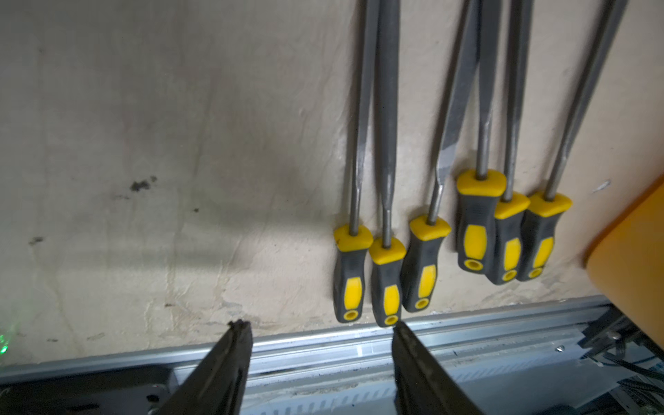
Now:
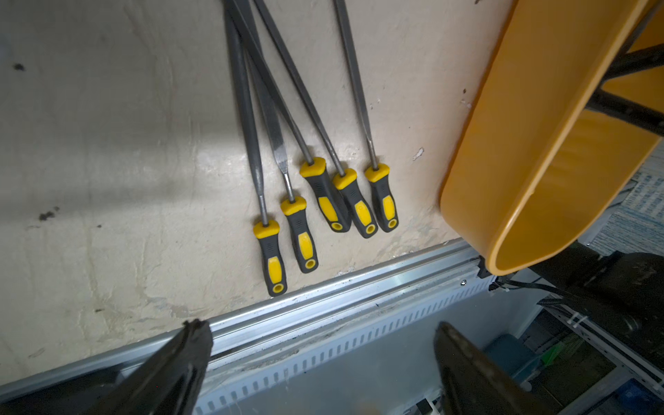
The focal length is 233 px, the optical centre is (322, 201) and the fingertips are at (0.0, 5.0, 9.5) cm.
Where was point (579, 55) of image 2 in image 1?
out of view
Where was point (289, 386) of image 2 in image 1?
[331, 413]
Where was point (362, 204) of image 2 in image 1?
[517, 243]
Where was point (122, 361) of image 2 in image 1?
[177, 361]
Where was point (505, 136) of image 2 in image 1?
out of view
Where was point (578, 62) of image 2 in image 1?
out of view
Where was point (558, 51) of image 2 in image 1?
out of view
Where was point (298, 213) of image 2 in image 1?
[436, 241]
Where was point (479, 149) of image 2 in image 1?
out of view
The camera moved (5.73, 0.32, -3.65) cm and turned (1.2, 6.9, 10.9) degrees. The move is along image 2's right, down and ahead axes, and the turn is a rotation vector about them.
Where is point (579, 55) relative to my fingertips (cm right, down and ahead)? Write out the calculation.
In image 1: out of view, so can't triangulate
Depth by eye: about 11.6 cm
Right of the camera: about 12.9 cm
Down from the camera: about -6.8 cm
From the fingertips = (right, down, depth) - fingertips = (12.9, -6.8, 11.6) - (0.0, 5.0, 9.5) = (12.9, -11.8, 2.1) cm
If I closed now, would that point be between the fingertips? no
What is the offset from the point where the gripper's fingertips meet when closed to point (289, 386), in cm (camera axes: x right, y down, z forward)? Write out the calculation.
In image 1: (331, 413)
Lens distortion: small
Corrected for the turn = (331, 413) rotated by (-1.2, -6.9, -10.9) degrees = (344, 417)
Disparity in x = 344 - 289 = 55 px
Pixels from centre = 344 - 322 = 22 px
Depth = (focal length * move right - pixels from centre * move ahead) / disparity = (233 * 5.73 - 22 * (-3.65)) / 55 = (1335.09 - (-80.3)) / 55 = 1415.39 / 55 = 25.7 cm
Right of the camera: about -3.7 cm
Down from the camera: about 19.1 cm
From the fingertips = (right, down, depth) - fingertips = (-3.7, 19.1, 25.7) - (0.0, 5.0, 9.5) = (-3.7, 14.1, 16.2) cm
If I closed now, would that point be between the fingertips? no
